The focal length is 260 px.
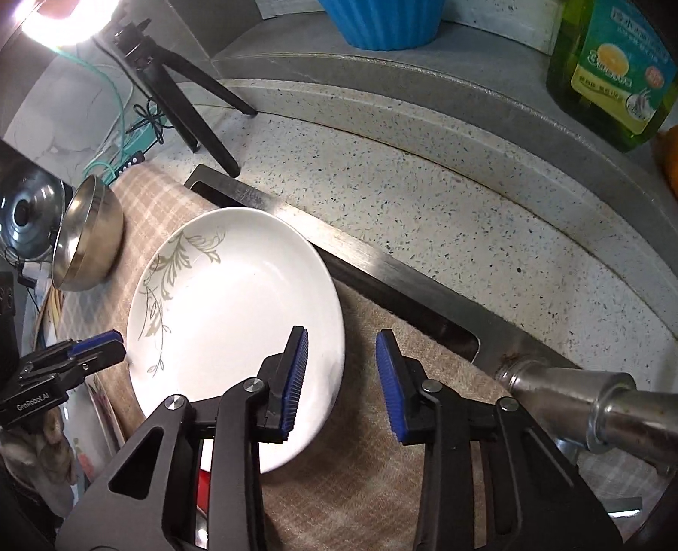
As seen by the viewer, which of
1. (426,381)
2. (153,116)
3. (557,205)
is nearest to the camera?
(426,381)

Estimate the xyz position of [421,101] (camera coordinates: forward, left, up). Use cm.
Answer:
(16.2, -6.2, 13.1)

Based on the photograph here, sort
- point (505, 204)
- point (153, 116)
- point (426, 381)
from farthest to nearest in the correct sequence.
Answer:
point (153, 116) → point (505, 204) → point (426, 381)

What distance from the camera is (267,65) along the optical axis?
0.667 ft

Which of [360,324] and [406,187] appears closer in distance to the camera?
[360,324]

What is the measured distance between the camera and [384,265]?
0.192 m

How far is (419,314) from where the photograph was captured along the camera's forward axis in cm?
17.7

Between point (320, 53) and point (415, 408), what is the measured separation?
252 mm

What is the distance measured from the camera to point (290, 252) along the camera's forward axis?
0.158 m

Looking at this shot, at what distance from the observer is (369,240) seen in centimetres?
20.3

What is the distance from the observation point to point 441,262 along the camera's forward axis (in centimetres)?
18.5

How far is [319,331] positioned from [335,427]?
6.2 cm

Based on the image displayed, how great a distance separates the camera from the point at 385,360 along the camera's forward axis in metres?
0.098

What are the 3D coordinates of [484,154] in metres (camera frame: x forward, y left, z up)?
(0.161, -0.109, 0.090)

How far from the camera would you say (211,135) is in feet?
0.701

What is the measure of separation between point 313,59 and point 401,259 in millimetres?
191

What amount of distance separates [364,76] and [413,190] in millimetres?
106

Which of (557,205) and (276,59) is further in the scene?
(276,59)

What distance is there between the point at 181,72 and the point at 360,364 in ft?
0.986

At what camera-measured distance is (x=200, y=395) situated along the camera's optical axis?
0.546 ft

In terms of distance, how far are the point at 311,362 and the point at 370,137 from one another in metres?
0.201

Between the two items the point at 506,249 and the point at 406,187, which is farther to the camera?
the point at 406,187

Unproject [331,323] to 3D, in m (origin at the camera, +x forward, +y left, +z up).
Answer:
(0.135, 0.004, -0.025)
